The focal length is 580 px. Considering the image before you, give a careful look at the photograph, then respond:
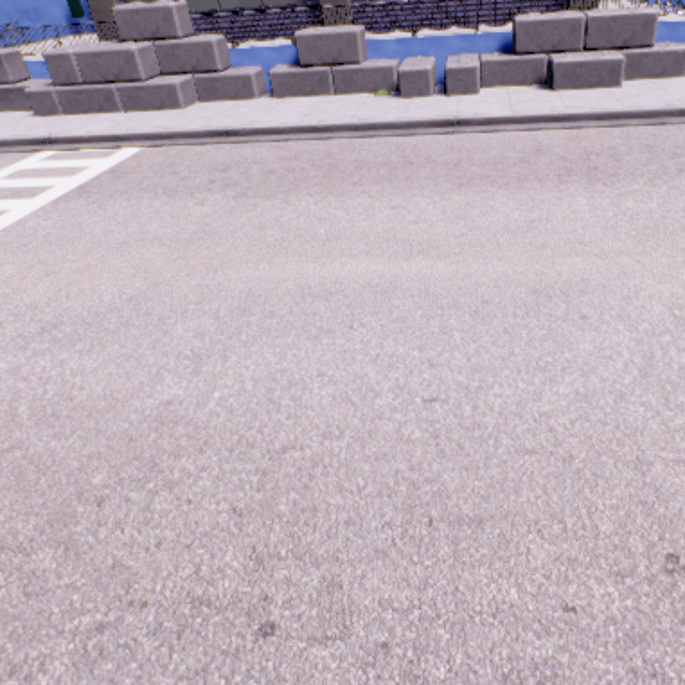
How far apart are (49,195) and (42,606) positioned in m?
10.5

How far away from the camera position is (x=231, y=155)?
14.0m

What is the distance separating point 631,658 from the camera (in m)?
3.36

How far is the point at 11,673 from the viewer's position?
4.03 m

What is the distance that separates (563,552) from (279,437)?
104 inches

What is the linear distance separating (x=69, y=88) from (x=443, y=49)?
453 inches

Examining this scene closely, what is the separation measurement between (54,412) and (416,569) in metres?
4.13

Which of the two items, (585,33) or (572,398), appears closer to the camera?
(572,398)

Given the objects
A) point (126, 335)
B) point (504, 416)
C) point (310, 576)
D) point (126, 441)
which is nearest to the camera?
point (310, 576)

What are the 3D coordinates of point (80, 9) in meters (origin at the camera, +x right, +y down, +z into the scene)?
(-12.31, -15.93, 28.40)

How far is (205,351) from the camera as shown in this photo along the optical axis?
685 cm

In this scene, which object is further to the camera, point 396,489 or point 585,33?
point 585,33

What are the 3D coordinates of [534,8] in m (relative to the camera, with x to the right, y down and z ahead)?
(6.23, -10.82, 17.36)

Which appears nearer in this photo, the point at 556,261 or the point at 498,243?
the point at 556,261

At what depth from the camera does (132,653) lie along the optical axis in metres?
3.99

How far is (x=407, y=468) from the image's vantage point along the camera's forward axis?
4.89 metres

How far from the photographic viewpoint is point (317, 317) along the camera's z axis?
7.16m

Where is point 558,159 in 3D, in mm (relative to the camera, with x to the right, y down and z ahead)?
(4452, -3781, 11162)

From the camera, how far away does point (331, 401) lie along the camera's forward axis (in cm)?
577

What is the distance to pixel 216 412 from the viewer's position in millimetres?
5898

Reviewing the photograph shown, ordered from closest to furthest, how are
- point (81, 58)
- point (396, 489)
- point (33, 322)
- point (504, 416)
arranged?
1. point (396, 489)
2. point (504, 416)
3. point (33, 322)
4. point (81, 58)

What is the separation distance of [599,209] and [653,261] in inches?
76.9

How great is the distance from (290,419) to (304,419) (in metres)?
0.14
